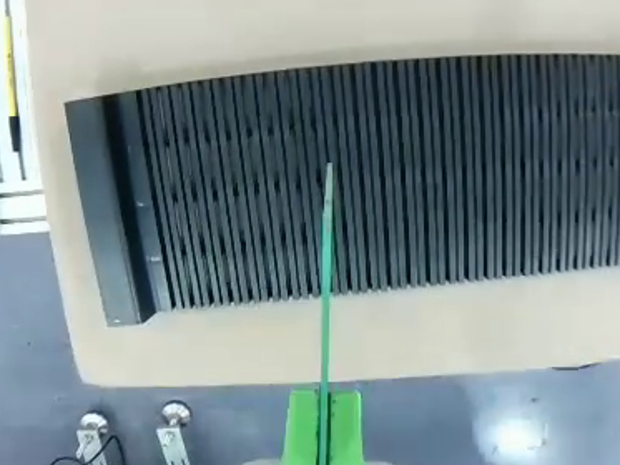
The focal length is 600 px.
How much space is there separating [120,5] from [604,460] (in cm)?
182.5

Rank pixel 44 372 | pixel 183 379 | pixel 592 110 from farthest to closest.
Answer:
pixel 44 372 > pixel 183 379 > pixel 592 110

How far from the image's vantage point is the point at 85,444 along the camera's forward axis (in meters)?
1.433

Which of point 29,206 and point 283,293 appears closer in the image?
point 283,293

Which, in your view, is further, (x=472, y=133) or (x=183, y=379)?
(x=183, y=379)

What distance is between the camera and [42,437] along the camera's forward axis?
5.045ft

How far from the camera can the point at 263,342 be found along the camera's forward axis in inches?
19.79

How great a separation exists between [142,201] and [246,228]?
0.277ft

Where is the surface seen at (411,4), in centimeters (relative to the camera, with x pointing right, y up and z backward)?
(7.7, 17.6, -43.1)

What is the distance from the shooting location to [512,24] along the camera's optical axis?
1.425 feet

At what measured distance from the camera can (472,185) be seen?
44.9cm

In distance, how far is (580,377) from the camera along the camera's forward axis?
60.08 inches

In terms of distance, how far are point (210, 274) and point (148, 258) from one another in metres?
0.051

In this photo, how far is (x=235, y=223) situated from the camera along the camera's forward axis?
1.492 feet

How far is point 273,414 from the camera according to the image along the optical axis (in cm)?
151.5

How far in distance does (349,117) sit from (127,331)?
26.4 cm

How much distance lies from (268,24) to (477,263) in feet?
0.820

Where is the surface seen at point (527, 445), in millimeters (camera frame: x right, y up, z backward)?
(639, -619, -1583)

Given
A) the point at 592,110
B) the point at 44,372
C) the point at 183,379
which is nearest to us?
the point at 592,110

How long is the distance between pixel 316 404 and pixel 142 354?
40.2 cm

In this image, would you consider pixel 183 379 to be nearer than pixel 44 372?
Yes

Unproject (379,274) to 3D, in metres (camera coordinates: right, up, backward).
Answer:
(0.055, -0.033, -0.469)

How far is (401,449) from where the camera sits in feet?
5.159
